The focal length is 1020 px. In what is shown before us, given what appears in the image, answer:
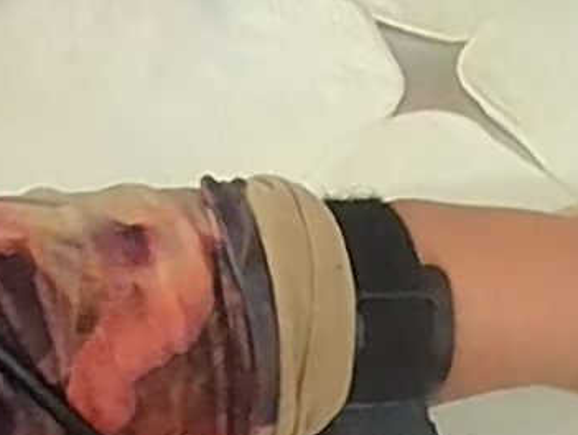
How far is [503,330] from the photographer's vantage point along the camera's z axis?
0.982 feet

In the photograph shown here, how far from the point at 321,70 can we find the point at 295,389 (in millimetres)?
200

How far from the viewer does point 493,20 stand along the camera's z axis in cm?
45.3

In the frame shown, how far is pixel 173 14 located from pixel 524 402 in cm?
24.3

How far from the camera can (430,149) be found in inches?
16.70

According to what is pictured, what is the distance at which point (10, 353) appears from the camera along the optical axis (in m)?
0.269

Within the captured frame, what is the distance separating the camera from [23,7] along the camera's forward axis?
0.494 metres

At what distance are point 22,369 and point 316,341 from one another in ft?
0.248

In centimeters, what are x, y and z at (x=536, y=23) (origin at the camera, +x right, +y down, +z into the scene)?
(11.2, -8.8, 45.1)

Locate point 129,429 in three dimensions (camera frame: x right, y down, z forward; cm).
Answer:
(-4.1, 5.5, 28.0)

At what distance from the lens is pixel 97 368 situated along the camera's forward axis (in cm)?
27.1

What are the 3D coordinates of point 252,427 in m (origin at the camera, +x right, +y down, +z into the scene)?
(-0.009, 0.057, 0.287)

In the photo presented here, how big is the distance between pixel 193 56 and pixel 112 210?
194 mm

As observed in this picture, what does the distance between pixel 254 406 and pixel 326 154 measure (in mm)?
173

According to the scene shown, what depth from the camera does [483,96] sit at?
43.6 cm

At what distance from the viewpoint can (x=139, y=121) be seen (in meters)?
0.467

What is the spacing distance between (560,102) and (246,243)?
19.9cm

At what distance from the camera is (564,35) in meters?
0.446

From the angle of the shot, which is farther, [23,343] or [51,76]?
[51,76]
